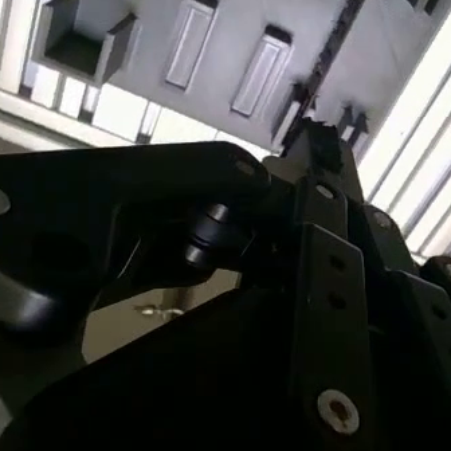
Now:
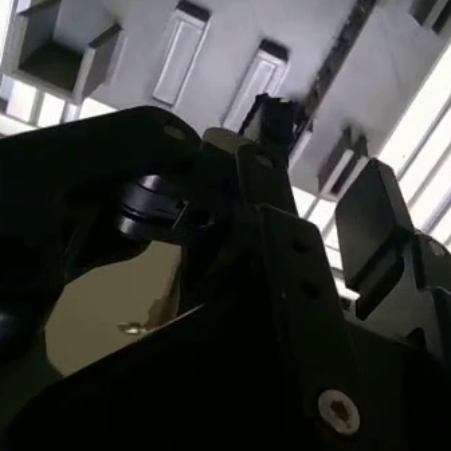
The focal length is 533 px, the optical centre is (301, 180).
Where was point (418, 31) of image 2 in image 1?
[411, 13]
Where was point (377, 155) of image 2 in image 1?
[377, 131]
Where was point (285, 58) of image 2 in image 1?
[288, 41]
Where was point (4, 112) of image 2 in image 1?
[29, 98]
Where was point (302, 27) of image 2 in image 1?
[304, 12]
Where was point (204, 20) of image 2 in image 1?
[213, 7]
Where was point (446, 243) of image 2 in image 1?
[444, 216]
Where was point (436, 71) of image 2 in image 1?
[431, 51]
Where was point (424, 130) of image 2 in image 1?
[421, 108]
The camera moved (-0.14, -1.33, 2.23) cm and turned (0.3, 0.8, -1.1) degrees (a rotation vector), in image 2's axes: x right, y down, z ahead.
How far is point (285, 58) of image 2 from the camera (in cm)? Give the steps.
In image 1: (288, 41)
Lens distortion: small
With the camera's turn undone = (288, 41) rotated by (-0.3, -0.8, 1.1) degrees = (283, 44)
Parallax in y = 44 - 58 = -14 px
Pixels from centre = 44 - 180 = -136 px
Depth = (focal length * move down - pixels from centre * move ahead) / parallax = (533 * (-1.33) - (-136) * 2.23) / (-14) = (-708.89 - (-303.28)) / (-14) = -405.61 / (-14) = 29.0 cm
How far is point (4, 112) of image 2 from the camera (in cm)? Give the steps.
In image 1: (29, 98)
Lens distortion: small
With the camera's turn undone = (29, 98) rotated by (-0.3, -0.8, 1.1) degrees = (21, 95)
Parallax in x = 21 - 4 = 17 px
Pixels from centre = 21 - 301 = -280 px
Depth = (focal length * move right - pixels from centre * move ahead) / parallax = (533 * (-0.14) - (-280) * 2.23) / 17 = (-74.62 - (-624.4)) / 17 = 549.78 / 17 = 32.3 cm
